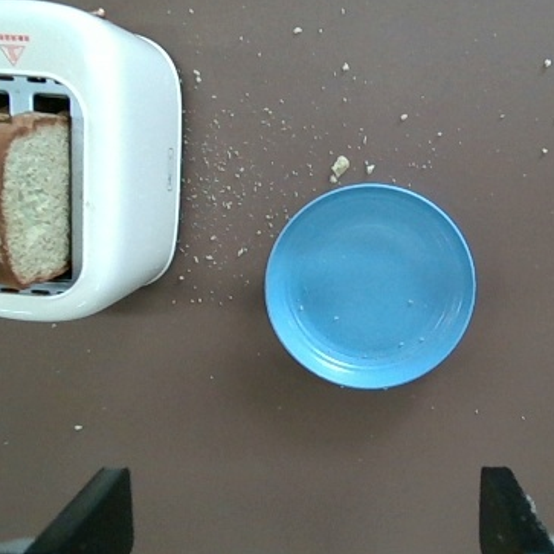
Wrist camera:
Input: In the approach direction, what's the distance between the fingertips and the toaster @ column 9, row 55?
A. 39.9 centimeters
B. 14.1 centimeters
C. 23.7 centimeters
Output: C
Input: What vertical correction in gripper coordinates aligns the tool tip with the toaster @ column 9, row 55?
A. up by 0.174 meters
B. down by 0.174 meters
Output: A
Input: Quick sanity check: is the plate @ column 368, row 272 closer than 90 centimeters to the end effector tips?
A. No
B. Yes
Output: B
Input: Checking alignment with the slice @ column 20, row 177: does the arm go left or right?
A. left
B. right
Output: A
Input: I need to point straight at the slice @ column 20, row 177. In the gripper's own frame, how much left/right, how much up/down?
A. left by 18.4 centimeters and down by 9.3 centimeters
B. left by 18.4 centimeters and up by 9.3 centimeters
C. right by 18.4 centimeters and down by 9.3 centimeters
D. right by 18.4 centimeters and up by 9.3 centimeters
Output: B
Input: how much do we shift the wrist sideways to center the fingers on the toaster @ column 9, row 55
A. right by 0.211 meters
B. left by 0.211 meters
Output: B
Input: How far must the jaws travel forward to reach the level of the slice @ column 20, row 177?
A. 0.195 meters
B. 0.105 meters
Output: A
